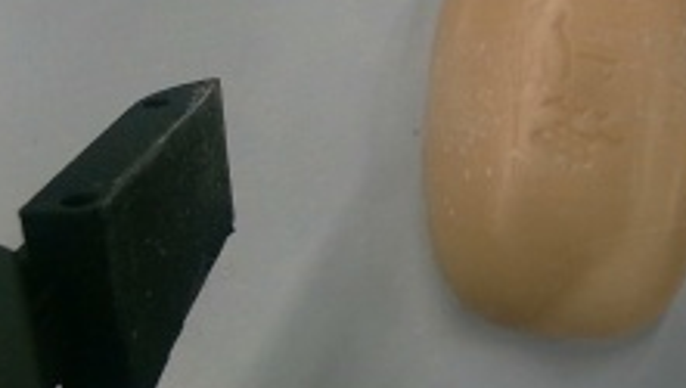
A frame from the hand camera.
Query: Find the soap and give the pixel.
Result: (566, 122)
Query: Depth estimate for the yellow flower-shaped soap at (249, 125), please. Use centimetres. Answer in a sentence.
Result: I can't spot any yellow flower-shaped soap.
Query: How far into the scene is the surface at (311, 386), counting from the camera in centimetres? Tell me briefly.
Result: Depth: 15.1 centimeters.
